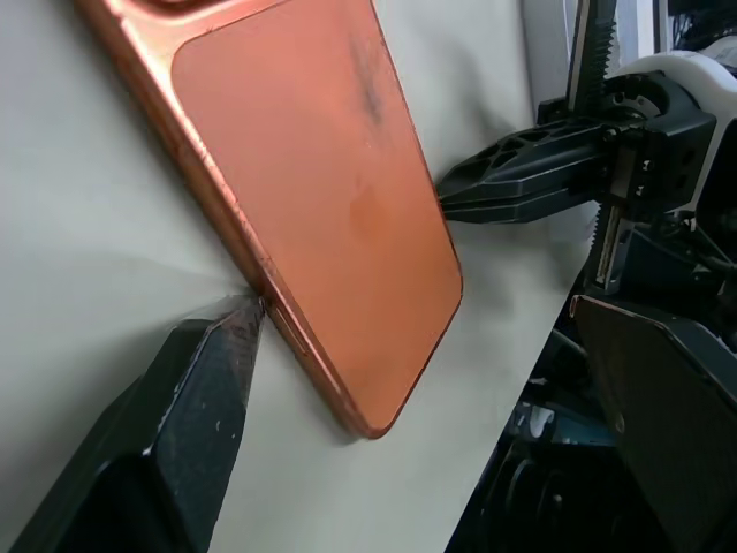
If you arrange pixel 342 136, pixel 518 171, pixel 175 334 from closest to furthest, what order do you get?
pixel 175 334, pixel 342 136, pixel 518 171

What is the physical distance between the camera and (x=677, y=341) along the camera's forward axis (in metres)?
0.069

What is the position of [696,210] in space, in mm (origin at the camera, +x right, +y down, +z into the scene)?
(132, -27, 177)

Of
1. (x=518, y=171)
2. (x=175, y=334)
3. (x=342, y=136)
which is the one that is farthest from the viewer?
(x=518, y=171)

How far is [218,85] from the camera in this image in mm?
81

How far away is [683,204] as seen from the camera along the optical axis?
17.1cm

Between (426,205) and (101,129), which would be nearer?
(101,129)

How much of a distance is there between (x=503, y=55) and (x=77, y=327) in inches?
7.85

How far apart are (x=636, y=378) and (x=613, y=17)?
145 millimetres

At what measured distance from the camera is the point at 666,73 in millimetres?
179

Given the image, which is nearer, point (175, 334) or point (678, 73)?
point (175, 334)

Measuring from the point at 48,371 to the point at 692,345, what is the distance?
0.102m

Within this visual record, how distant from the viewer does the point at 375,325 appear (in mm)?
122

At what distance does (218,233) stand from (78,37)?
0.128ft

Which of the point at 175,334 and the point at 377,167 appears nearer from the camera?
the point at 175,334

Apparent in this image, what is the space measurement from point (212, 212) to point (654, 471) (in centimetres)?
9.0

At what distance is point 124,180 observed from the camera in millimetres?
80

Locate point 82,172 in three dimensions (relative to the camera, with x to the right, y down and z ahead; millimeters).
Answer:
(-47, -18, 75)

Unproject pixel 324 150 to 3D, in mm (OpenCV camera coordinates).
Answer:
(-9, -29, 103)

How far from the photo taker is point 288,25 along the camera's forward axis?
0.302 ft

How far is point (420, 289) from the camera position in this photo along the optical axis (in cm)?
13.9

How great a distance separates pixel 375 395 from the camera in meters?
0.123
